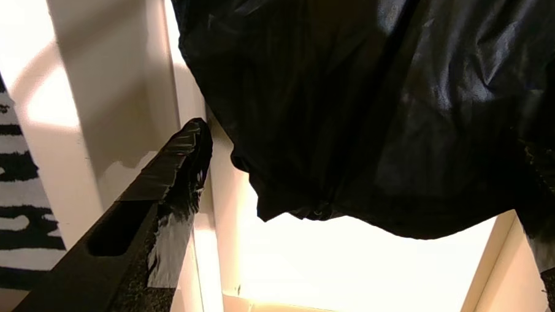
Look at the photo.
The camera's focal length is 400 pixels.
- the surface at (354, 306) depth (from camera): 296 mm
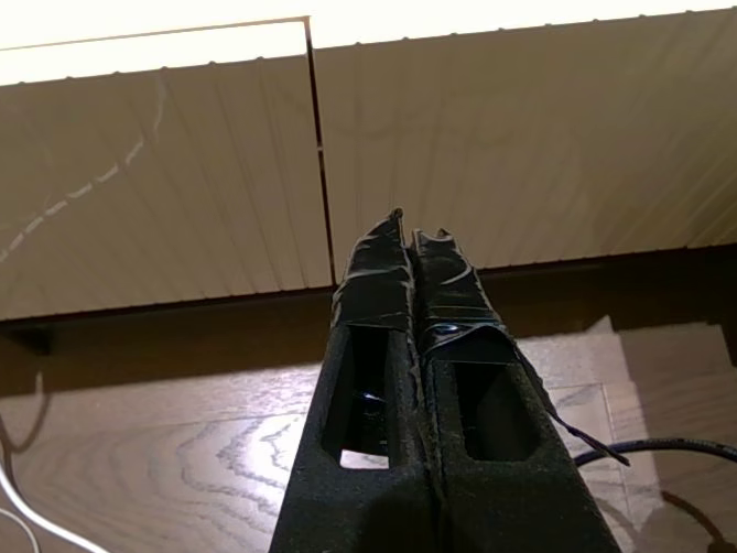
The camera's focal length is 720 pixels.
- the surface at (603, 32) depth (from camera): 345 mm
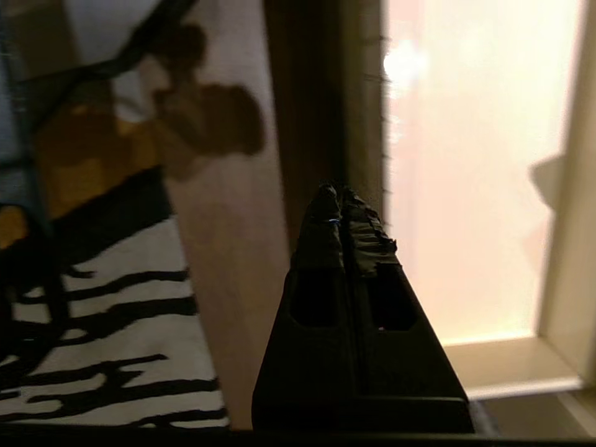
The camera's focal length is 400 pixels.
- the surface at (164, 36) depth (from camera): 561 mm
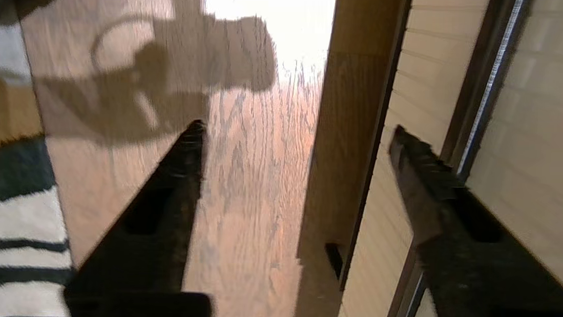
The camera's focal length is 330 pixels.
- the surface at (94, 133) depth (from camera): 454 mm
